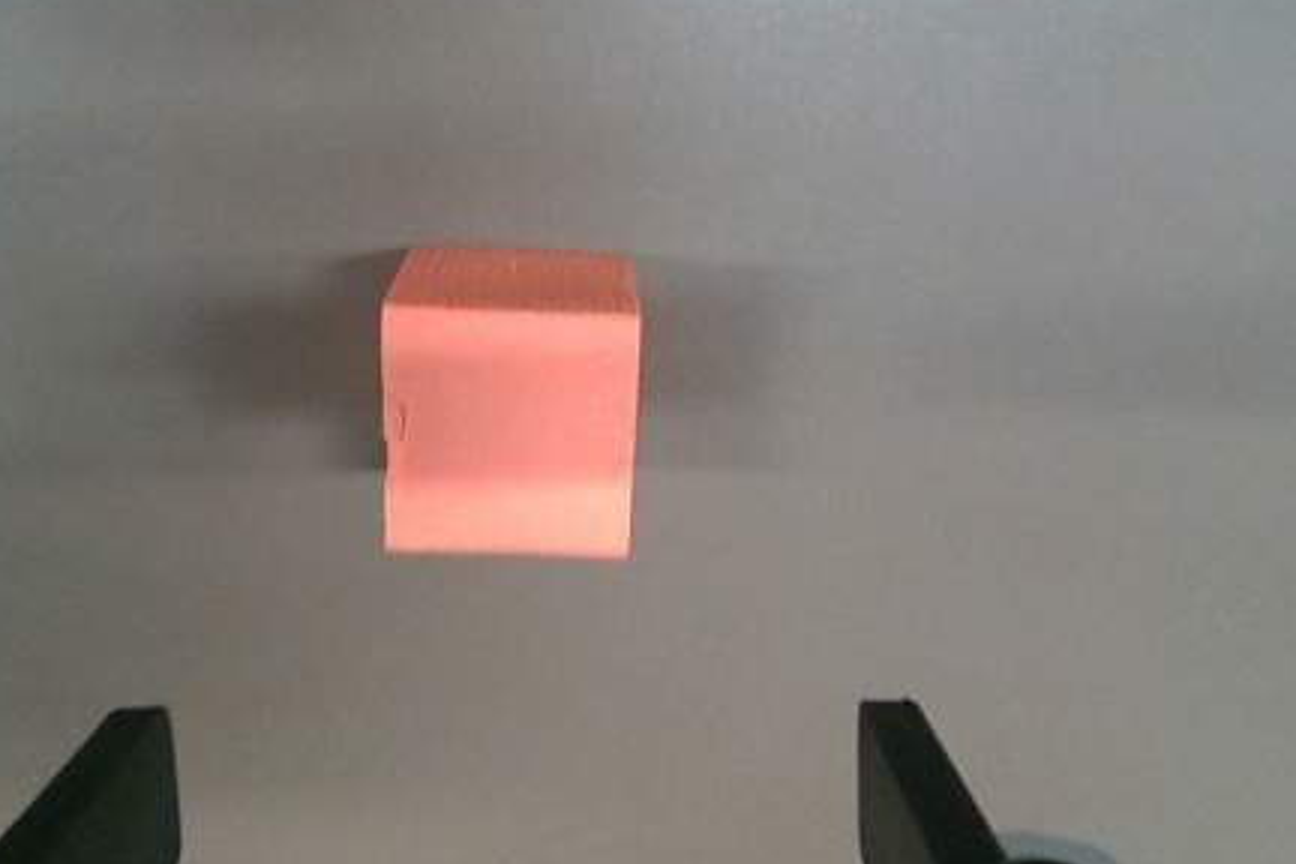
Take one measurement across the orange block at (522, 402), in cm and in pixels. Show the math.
Real span: about 6.0 cm
Edge pixels: (382, 402), (640, 402)
Apparent span = 640 - 382 = 258 px
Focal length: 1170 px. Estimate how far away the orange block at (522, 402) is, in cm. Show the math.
Distance = focal length * real span / apparent span = 1170 * 6.0 / 258 = 27.2 cm
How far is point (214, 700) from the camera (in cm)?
36.0
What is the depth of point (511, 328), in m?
0.27
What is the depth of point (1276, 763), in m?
0.38
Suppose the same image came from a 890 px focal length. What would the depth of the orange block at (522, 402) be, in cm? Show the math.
Distance = focal length * real span / apparent span = 890 * 6.0 / 258 = 20.7 cm
